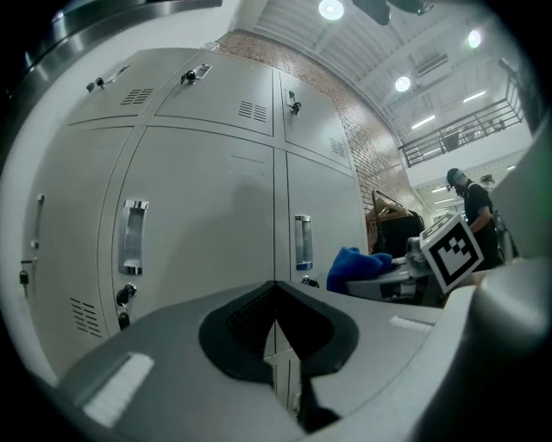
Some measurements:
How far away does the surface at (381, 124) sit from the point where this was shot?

It's roughly 288.6 cm from the lens.

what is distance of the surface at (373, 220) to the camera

Estimated at 96.9 cm.

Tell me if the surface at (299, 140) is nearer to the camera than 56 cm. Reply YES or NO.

YES

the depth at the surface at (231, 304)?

That's 6.7 cm.

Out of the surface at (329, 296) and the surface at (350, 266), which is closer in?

The surface at (329, 296) is the nearer one.

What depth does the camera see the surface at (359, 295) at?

Roughly 15.5 cm from the viewpoint.

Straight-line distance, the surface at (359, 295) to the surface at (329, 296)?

About 13.2 cm, straight-line.

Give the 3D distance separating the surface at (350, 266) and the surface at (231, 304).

It's about 16.7 cm.

